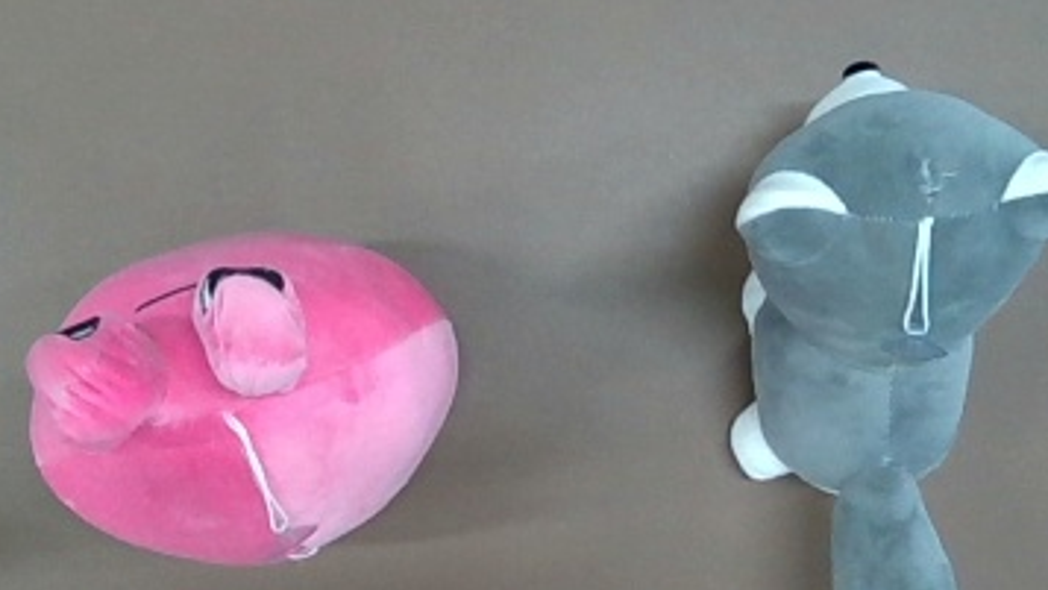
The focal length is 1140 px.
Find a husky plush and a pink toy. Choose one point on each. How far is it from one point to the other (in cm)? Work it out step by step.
Husky plush: at (893, 221), depth ≈ 42.8 cm
Pink toy: at (242, 397), depth ≈ 42.8 cm
Gap across the image ≈ 25.4 cm
Depth gap = 42.8 - 42.8 = 0.0 cm
Straight-line distance = √(gap across the image² + depth gap²) = √(25.4² + 0.0²) = 25.4 cm
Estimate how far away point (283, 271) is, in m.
0.453
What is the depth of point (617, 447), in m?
0.593
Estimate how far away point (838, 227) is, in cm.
43.0
